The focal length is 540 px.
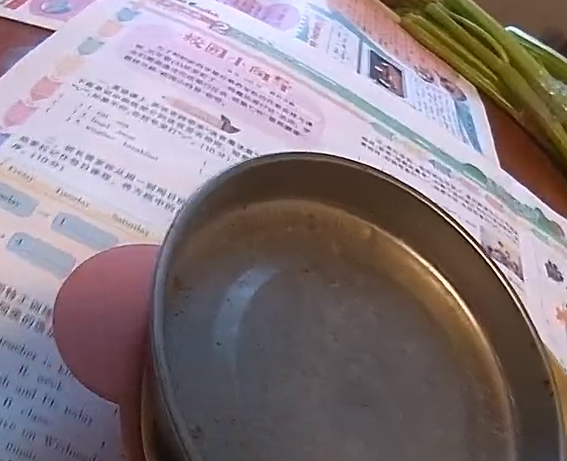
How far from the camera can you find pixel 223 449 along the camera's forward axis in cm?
10.9

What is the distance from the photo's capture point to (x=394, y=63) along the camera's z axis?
1.259 ft

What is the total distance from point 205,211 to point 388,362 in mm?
67

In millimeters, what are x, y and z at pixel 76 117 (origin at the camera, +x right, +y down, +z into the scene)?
(-80, -48, 199)

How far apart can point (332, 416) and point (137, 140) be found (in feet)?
0.435

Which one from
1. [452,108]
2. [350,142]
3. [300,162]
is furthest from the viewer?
[452,108]

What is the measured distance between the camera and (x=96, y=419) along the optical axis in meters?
0.131

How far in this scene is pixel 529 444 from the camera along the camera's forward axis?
0.149 meters

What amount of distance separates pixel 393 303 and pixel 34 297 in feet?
0.355

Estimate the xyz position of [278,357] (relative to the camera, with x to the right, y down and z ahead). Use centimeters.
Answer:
(-0.1, 3.2, 13.2)

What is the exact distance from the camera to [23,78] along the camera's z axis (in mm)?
201

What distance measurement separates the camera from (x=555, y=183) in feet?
1.319

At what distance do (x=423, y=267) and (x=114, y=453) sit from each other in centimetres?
11.4

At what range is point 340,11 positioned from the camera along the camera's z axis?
38.7cm

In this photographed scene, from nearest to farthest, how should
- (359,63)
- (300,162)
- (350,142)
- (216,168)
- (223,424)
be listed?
(223,424)
(300,162)
(216,168)
(350,142)
(359,63)

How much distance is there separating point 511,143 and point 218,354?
1.165ft

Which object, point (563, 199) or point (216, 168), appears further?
point (563, 199)

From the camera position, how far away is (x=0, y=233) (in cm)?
15.2

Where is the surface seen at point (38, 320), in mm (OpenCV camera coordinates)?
(-70, 23, 141)

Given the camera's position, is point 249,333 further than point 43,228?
No

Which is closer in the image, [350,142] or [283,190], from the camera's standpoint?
[283,190]

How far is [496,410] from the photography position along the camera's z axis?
6.22 inches
